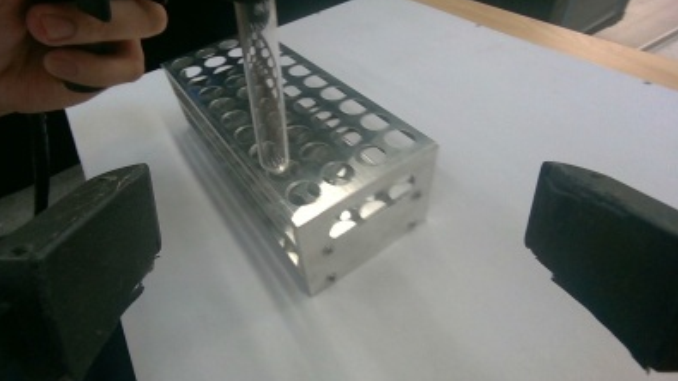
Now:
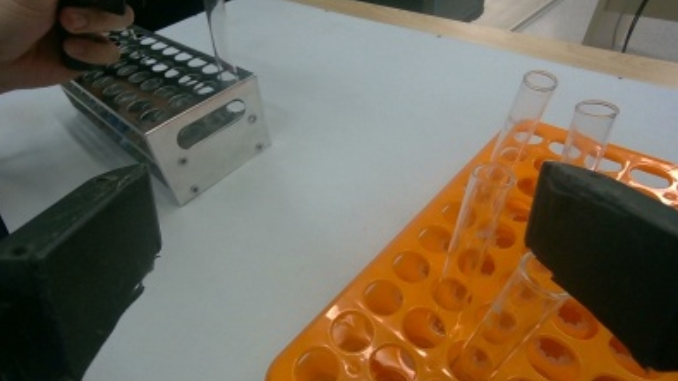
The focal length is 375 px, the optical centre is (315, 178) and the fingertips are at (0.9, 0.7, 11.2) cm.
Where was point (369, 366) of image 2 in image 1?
out of view
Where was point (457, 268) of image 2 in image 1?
out of view
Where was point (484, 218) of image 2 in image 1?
out of view
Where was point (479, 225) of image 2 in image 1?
out of view
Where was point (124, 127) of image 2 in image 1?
[250, 180]
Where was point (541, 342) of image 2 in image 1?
out of view
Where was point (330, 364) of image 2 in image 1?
out of view
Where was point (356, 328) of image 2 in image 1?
out of view
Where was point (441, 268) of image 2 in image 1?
out of view
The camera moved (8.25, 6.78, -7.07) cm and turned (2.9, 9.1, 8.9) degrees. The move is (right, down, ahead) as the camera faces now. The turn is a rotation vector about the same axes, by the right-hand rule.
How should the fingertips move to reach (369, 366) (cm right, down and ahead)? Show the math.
Same point in image 1: out of view, so can't triangulate
Estimated depth ≈ 15.4 cm
Right of the camera = (x - centre x) · depth / focal length = (369 - 315) · 15.4 / 375 = 2.2 cm
Down from the camera = (y - centre y) · depth / focal length = (366 - 178) · 15.4 / 375 = 7.7 cm
From the fingertips = (right, down, depth) - fingertips = (2.2, 7.7, 15.4) - (0.9, 0.7, 11.2) = (1.3, 7.0, 4.2) cm
If I closed now, would that point be between the fingertips? no
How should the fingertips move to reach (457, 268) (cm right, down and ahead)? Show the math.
Same point in image 1: out of view, so can't triangulate
Estimated depth ≈ 16.4 cm
Right of the camera = (x - centre x) · depth / focal length = (457 - 315) · 16.4 / 375 = 6.2 cm
Down from the camera = (y - centre y) · depth / focal length = (268 - 178) · 16.4 / 375 = 3.9 cm
From the fingertips = (right, down, depth) - fingertips = (6.2, 3.9, 16.4) - (0.9, 0.7, 11.2) = (5.3, 3.2, 5.2) cm
If I closed now, would that point be between the fingertips? no
